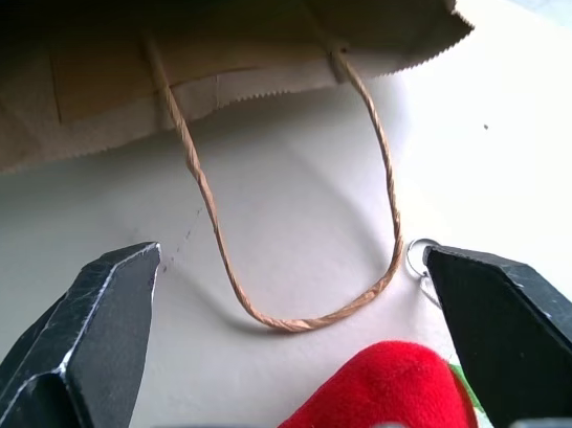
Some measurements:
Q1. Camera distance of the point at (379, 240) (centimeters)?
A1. About 15.0cm

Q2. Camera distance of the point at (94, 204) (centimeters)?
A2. About 14.1cm

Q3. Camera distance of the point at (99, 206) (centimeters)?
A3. About 14.1cm

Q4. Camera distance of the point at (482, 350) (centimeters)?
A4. About 8.3cm

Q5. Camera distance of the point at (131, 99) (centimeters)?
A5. About 14.4cm

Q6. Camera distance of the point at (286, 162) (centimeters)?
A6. About 16.1cm

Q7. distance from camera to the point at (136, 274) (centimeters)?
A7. About 8.5cm

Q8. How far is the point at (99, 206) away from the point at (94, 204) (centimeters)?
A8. About 0.2cm

